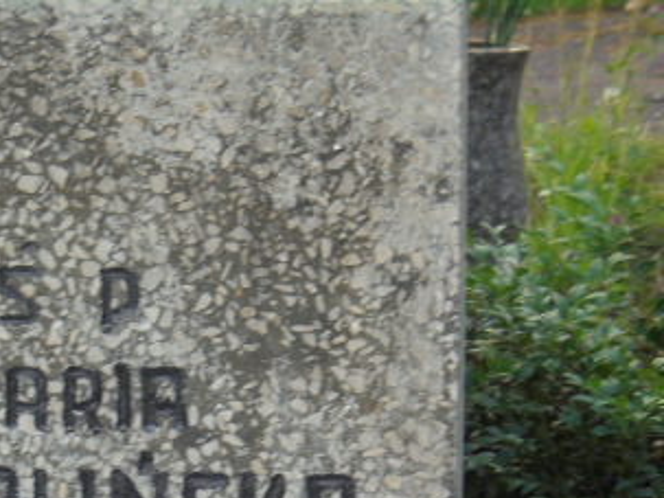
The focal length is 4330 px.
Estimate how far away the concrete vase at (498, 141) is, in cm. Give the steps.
Opposite edges: (505, 45), (503, 237)
Physical span ~ 20.8 cm
Apparent span = sqrt((505 - 503)**2 + (237 - 45)**2) = 192 px
Distance = focal length * physical span / apparent span = 4330 * 20.8 / 192 = 469.1 cm
